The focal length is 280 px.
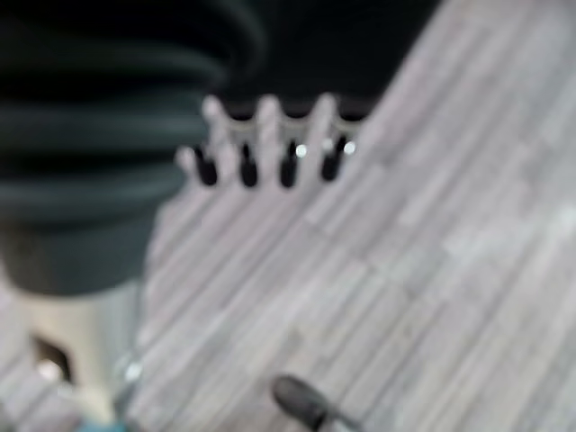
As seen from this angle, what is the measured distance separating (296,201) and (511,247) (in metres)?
0.469

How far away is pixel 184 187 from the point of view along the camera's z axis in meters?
0.078

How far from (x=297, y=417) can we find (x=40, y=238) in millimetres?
582

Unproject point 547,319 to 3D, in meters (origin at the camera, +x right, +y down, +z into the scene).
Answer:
(0.554, 0.181, 0.572)

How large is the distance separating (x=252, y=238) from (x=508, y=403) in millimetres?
590

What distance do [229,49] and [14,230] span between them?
63 millimetres

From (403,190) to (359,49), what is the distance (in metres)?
0.626

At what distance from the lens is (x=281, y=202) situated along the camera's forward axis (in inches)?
25.12

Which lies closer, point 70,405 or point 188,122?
point 188,122

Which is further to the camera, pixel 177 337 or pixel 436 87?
pixel 436 87

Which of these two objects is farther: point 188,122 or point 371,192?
point 371,192

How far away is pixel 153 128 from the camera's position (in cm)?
6.5

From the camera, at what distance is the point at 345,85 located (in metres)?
0.088

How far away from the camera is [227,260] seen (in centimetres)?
60.8

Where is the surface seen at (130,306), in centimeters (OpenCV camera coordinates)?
(-4.7, 2.5, 9.2)

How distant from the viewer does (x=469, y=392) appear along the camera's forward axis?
54.0cm

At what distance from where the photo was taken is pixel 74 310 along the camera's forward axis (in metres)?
0.081

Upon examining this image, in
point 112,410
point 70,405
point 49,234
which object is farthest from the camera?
point 70,405

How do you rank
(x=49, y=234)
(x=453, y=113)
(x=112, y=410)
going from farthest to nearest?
(x=453, y=113), (x=112, y=410), (x=49, y=234)

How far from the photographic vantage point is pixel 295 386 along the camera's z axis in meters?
0.544

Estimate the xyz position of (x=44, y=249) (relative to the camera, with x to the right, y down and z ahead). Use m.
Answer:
(-0.056, 0.005, 0.069)

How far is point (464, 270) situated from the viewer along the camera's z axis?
596 mm

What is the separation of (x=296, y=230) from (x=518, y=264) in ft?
1.549
